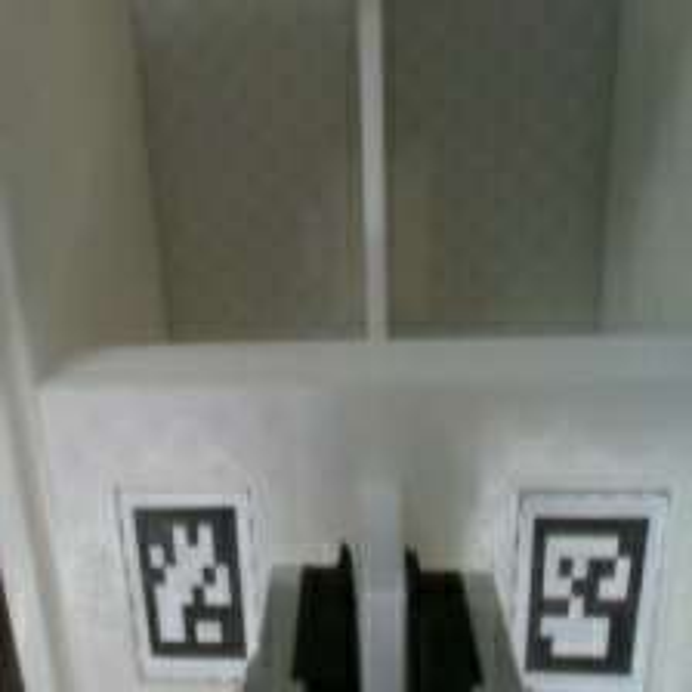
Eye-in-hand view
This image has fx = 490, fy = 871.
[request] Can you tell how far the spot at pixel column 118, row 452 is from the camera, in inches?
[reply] 3.5 in
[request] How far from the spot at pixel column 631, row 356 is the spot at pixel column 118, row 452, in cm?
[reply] 9.1 cm
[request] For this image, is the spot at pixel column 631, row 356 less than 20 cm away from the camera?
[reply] yes
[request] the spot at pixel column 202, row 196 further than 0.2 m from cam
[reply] no
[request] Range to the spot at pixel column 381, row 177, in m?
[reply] 0.131 m
